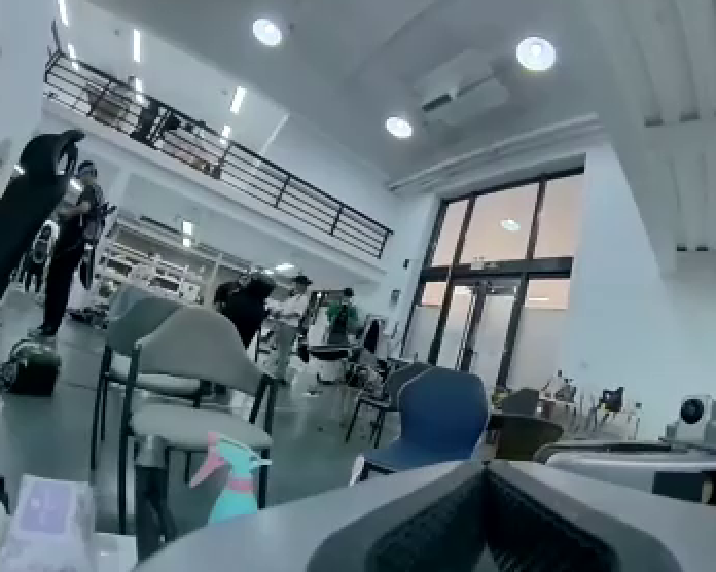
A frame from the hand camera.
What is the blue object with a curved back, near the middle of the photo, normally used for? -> Sitting on
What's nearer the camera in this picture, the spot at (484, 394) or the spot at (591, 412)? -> It's the spot at (484, 394).
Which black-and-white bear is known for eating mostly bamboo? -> The giant panda
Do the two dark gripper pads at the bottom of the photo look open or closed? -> They look closed
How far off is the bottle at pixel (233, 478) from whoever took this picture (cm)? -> About 36 centimetres from the camera.
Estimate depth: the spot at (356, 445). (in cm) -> About 251 centimetres from the camera.
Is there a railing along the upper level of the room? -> Yes, there is
